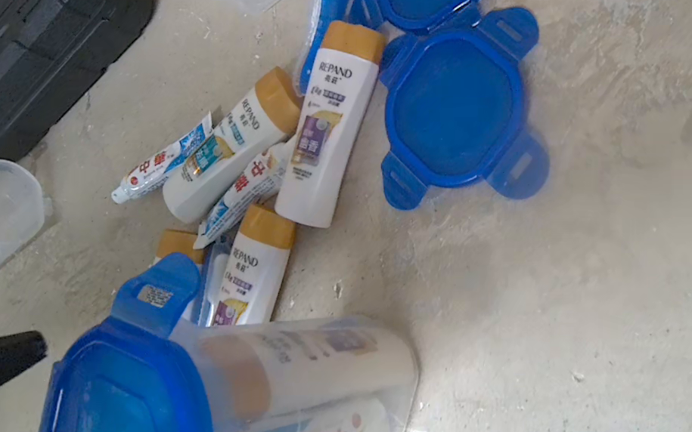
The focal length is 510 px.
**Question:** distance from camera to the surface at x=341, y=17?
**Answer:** Approximately 34.6 cm

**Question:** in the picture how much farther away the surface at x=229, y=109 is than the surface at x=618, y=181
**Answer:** Approximately 18.1 cm

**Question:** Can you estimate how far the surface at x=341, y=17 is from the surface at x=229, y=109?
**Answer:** Approximately 11.5 cm

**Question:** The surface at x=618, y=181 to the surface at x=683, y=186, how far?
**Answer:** Approximately 3.1 cm

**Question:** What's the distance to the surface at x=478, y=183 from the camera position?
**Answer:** Approximately 27.8 cm

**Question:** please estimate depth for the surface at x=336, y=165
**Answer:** Approximately 32.1 cm

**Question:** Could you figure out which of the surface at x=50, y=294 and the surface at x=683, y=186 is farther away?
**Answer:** The surface at x=50, y=294

